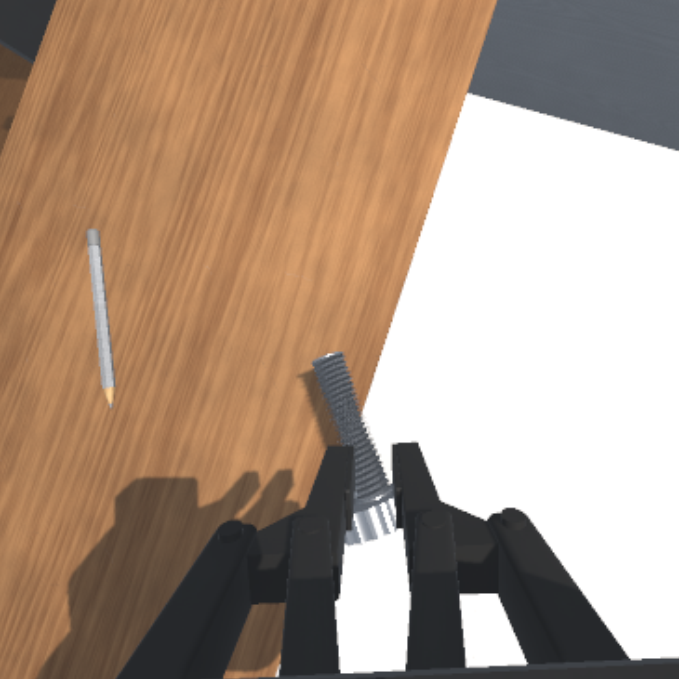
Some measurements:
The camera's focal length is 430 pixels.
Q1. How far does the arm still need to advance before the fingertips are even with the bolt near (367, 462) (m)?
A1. 0.099 meters

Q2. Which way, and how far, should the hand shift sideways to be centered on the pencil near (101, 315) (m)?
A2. Left by 0.203 meters

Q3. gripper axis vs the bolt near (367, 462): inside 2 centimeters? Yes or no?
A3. No

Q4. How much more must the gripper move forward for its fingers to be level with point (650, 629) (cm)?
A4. 6.6 centimeters

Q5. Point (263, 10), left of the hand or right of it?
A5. Left

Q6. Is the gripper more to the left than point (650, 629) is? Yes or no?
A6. Yes

